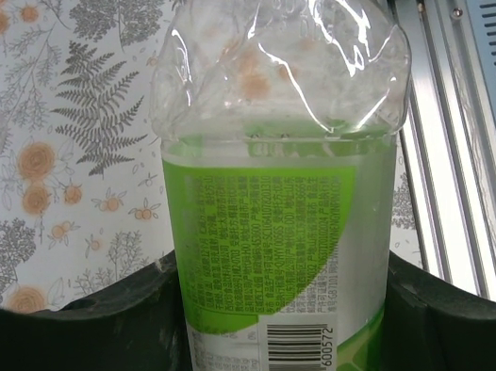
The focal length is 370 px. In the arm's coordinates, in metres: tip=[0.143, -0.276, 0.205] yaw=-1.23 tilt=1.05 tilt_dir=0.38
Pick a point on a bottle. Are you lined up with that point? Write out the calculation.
Bottle: pixel (280, 197)
Going straight down, the gripper lands at: (284, 235)
Gap right in the image ~ 0.007 m
Gap up in the image ~ 0.003 m
Image right, in the arm's axes = (cos(yaw), sin(yaw)) = (cos(-1.23), sin(-1.23)) = (0.334, -0.942)
Image up, in the arm's axes = (-sin(yaw), cos(yaw)) = (0.942, 0.334)
Move = gap right * image right + gap up * image up = 0.007 * (0.334, -0.942) + 0.003 * (0.942, 0.334) = (0.005, -0.006) m
New position = tip + move = (0.143, -0.276) + (0.005, -0.006) = (0.148, -0.282) m
Length of the move = sqrt(0.005**2 + (-0.006)**2) = 0.008 m
Lined up (within 0.02 m)? 0.008 < 0.02, so yes
